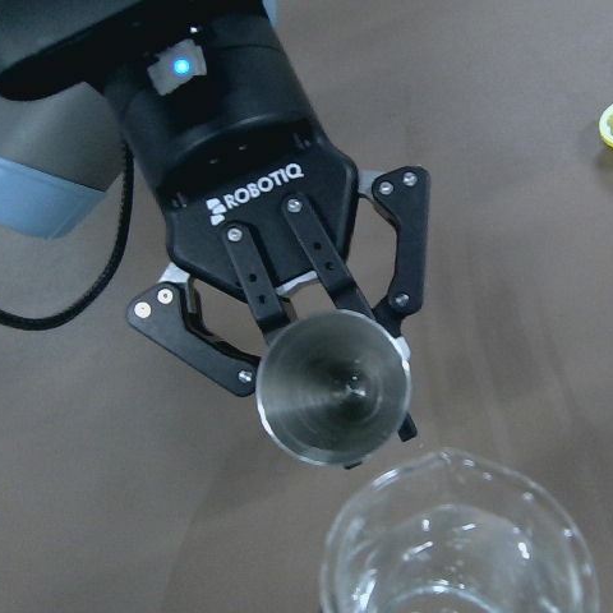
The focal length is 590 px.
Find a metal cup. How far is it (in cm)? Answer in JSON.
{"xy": [335, 373], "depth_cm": 20.9}
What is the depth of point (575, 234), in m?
0.42
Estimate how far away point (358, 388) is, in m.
0.21
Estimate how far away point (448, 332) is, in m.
0.39
